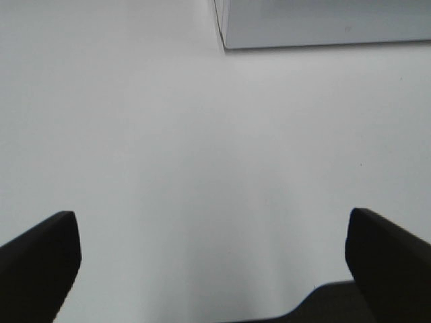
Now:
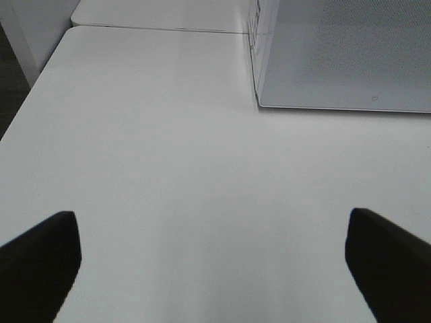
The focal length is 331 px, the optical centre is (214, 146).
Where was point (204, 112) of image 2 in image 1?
[164, 60]
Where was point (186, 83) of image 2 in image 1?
[140, 26]
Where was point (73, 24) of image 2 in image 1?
out of view
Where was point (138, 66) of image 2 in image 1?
[81, 9]
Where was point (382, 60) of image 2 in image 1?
out of view
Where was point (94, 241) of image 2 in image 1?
hidden
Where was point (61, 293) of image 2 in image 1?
on the gripper
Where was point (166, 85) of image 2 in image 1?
[117, 30]
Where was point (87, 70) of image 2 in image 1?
[22, 18]
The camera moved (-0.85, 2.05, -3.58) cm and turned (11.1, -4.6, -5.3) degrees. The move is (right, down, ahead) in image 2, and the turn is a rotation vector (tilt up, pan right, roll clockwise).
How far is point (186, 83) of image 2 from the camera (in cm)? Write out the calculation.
Same point in image 1: (140, 26)
Lens distortion: small
Corrected for the turn = (140, 26) rotated by (-11.1, 4.6, 5.3) degrees = (178, 91)
Shift in x = 178 - 186 = -8 px, too small to triangulate
Estimated depth ≈ 56.2 cm
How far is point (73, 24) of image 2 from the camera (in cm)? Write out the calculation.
Same point in image 1: out of view, so can't triangulate
Estimated depth ≈ 69.2 cm
